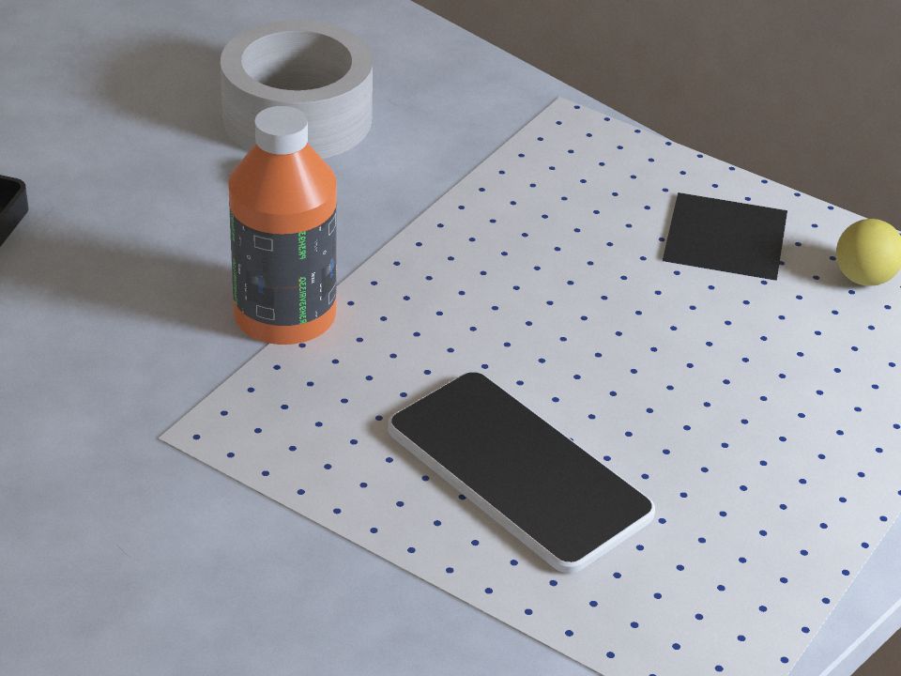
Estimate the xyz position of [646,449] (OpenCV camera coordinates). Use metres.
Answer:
(0.113, 0.064, 1.101)

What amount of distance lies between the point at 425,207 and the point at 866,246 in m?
0.289

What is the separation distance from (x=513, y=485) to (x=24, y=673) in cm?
28.3

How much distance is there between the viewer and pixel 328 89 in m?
1.287

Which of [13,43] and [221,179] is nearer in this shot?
[221,179]

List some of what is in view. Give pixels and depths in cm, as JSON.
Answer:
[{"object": "ball", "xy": [869, 252], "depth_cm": 119.6}, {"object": "phone", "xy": [522, 471], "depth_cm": 107.1}]

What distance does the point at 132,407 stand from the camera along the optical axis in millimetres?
1112

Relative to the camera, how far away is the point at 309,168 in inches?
43.25

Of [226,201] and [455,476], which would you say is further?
[226,201]

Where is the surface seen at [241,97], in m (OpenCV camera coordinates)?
(-0.141, -0.162, 1.287)

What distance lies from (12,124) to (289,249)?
1.033 feet

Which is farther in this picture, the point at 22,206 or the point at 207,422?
the point at 22,206

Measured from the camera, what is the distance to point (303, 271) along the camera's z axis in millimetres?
1125

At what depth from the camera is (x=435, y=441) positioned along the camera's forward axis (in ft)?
3.567

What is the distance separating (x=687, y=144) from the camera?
65.92 inches

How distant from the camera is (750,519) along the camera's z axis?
1062 millimetres

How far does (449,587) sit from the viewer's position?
1.015 meters

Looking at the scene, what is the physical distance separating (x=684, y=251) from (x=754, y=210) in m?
0.069
